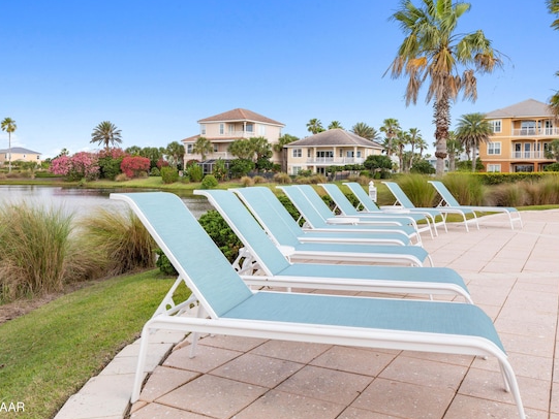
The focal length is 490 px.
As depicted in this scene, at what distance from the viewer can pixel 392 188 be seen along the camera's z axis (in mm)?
10631

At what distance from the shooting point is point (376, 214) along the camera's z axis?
28.1 ft

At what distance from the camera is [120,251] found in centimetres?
773

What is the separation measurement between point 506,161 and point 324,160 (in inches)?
723

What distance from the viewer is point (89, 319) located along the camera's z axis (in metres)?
4.35

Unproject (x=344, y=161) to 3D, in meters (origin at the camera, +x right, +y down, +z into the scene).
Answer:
(6.89, -5.09, 51.93)

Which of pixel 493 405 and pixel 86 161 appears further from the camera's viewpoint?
pixel 86 161

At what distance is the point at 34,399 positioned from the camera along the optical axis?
258 cm

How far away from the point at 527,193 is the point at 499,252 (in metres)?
10.9

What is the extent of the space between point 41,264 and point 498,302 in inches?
208

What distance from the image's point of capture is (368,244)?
5.07 meters

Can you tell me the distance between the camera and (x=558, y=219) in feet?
39.6

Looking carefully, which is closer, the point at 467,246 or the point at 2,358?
the point at 2,358

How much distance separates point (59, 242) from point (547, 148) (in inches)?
2032

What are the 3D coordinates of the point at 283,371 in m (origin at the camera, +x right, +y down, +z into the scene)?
(0.02, 0.94, 2.84)

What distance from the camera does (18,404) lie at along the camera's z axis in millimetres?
2533

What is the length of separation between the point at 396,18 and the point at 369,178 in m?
26.7

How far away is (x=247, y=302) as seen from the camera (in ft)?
9.14

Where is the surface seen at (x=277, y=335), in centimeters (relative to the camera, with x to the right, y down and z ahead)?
(-1, 59, 229)

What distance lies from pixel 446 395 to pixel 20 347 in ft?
11.0

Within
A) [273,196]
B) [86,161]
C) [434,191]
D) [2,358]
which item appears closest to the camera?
[2,358]

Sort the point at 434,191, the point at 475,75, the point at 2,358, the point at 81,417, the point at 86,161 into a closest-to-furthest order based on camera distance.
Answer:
1. the point at 81,417
2. the point at 2,358
3. the point at 434,191
4. the point at 475,75
5. the point at 86,161

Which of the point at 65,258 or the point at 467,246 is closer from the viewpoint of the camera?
the point at 65,258
